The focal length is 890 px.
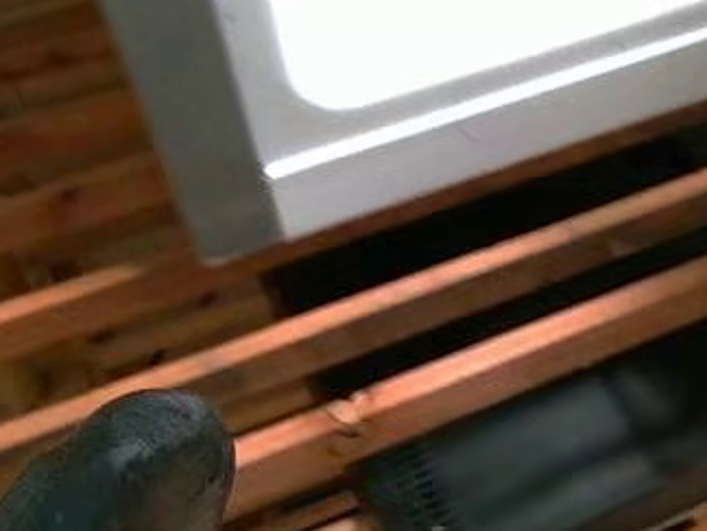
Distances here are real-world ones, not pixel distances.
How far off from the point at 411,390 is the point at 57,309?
0.09 meters

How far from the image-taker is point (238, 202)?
20.4 centimetres

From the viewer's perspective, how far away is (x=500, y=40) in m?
0.21

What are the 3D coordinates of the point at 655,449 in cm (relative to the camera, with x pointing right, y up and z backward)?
(11.3, -6.8, -32.0)

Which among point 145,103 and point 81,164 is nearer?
point 145,103

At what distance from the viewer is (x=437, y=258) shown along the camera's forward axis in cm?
24.0

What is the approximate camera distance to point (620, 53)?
0.709 feet

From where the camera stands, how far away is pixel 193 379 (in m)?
0.19

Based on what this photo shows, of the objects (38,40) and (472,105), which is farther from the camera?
(38,40)

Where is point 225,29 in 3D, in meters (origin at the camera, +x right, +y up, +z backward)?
(-0.024, 0.045, -0.179)

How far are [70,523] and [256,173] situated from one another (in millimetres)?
139

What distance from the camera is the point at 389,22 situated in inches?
8.54

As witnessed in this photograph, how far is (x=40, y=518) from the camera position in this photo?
0.223 ft

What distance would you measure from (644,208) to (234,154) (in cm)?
10.0

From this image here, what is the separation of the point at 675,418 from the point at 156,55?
0.24 metres

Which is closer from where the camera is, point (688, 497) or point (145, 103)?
point (145, 103)

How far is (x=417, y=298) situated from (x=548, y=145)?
0.05m

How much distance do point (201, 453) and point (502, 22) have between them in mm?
157

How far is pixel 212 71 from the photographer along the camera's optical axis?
0.601 feet

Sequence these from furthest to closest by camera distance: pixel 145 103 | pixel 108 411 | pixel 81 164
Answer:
1. pixel 81 164
2. pixel 145 103
3. pixel 108 411

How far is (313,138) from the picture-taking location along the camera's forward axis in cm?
20.0

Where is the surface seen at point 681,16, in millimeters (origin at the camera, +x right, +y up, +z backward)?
(81, 61, -218)

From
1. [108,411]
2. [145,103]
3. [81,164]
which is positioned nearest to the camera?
[108,411]
